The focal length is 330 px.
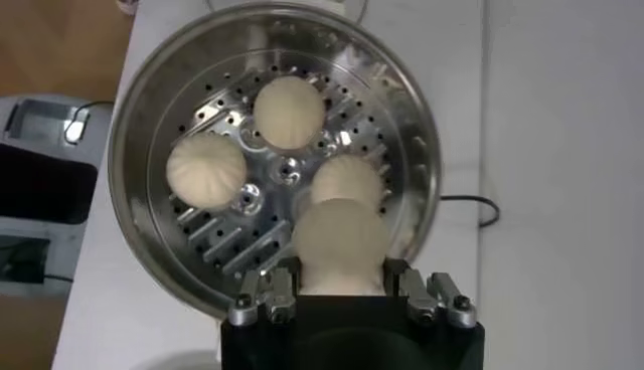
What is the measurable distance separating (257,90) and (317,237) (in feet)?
0.728

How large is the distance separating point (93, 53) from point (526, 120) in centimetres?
145.2

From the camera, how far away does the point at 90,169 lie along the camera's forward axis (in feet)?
3.030

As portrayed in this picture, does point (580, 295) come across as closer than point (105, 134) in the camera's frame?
Yes

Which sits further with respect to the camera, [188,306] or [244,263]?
[244,263]

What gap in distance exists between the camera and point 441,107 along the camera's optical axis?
1.882 feet

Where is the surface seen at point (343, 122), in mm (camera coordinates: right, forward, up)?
(21, 385, 75)

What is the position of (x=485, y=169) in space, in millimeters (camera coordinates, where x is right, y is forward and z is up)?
(276, 566, 29)

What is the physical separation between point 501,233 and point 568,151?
0.695ft

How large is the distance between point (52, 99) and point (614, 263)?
1425 millimetres

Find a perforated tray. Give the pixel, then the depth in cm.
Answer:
(216, 236), 34.5 cm

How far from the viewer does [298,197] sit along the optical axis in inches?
14.37

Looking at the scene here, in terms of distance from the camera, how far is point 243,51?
37.3 cm

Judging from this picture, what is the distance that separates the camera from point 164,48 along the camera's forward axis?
0.296 m

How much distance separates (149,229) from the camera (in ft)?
1.013

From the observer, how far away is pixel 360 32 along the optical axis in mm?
324

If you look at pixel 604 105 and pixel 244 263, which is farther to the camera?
pixel 604 105

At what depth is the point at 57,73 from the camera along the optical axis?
47.20 inches
